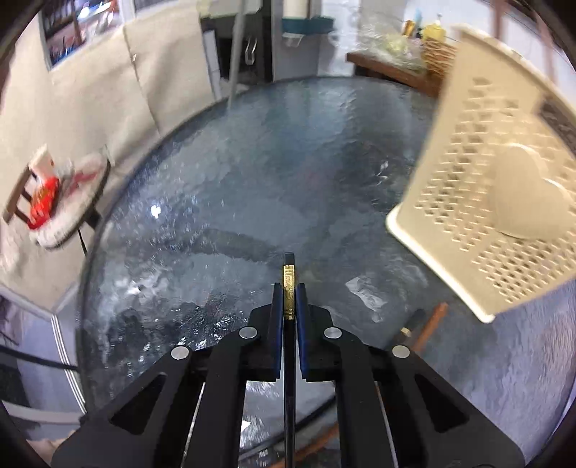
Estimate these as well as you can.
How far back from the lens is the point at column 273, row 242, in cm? 16.8 cm
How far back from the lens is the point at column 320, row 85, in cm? 33.7 cm
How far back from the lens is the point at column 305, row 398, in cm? 10.7 cm
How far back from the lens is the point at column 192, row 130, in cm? 26.3 cm
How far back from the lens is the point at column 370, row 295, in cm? 14.4 cm
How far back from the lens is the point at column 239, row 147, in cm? 23.4 cm
